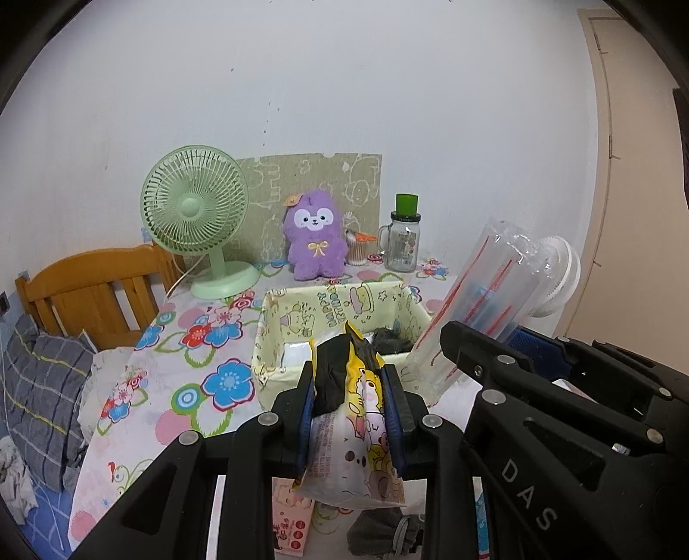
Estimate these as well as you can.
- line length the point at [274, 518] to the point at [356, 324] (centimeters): 27.9
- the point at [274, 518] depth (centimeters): 17.0
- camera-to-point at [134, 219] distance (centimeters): 53.8
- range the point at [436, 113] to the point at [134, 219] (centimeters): 89.3
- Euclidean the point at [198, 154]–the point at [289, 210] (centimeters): 27.7
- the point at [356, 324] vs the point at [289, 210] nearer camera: point at [356, 324]
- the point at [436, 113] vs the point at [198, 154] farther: point at [436, 113]
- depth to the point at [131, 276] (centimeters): 58.6
